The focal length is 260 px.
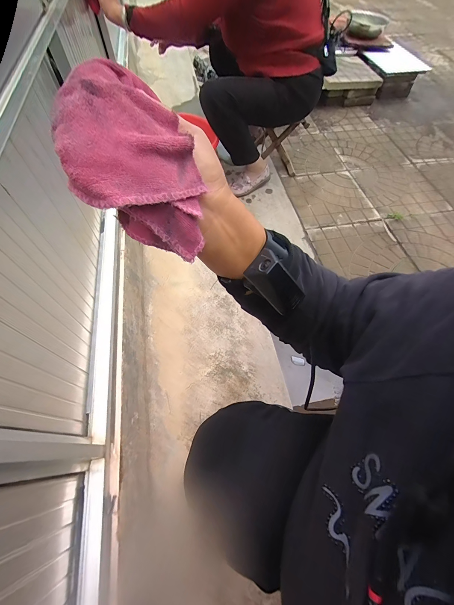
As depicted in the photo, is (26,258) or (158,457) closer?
(26,258)

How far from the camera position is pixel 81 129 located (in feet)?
0.521

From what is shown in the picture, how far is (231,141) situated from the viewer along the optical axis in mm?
1108

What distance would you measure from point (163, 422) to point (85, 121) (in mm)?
666

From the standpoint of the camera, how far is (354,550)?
156 millimetres

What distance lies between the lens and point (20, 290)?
350 millimetres

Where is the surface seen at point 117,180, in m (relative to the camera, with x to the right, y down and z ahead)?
(-0.071, -0.079, 0.166)

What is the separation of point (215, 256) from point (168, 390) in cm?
55.8

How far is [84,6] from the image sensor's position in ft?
2.978

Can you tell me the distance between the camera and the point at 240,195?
1358 mm

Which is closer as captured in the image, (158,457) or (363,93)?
(158,457)

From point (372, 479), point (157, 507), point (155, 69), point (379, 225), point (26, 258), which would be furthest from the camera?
point (155, 69)

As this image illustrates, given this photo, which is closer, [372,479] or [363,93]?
[372,479]

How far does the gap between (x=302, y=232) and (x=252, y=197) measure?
0.350m

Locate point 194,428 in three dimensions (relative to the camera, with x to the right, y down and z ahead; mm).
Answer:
(-85, 325, 659)

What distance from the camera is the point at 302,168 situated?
1.572 meters

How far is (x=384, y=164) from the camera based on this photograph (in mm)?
1720

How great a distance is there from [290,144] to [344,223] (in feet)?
2.621

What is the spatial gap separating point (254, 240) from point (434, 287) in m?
0.158

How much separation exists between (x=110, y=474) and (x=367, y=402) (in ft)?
1.574

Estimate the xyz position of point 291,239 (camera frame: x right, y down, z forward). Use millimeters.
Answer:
(313, -304, 1240)

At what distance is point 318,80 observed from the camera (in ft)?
3.459

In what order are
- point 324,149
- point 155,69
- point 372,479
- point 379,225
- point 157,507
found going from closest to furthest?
point 372,479
point 157,507
point 379,225
point 324,149
point 155,69
